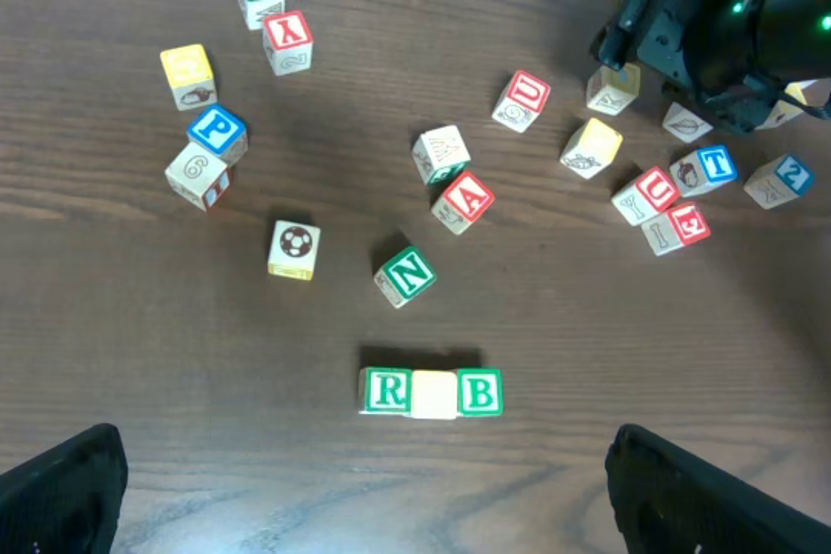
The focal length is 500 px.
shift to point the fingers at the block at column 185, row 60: Left 4.9 inches and up 2.2 inches.
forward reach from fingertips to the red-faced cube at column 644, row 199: 11.9 inches.
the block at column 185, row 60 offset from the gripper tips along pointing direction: 12.1 inches.
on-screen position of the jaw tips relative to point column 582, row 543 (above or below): Above.
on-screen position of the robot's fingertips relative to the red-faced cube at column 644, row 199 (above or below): Below.
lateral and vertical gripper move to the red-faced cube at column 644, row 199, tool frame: Right 8.6 inches and down 1.7 inches.
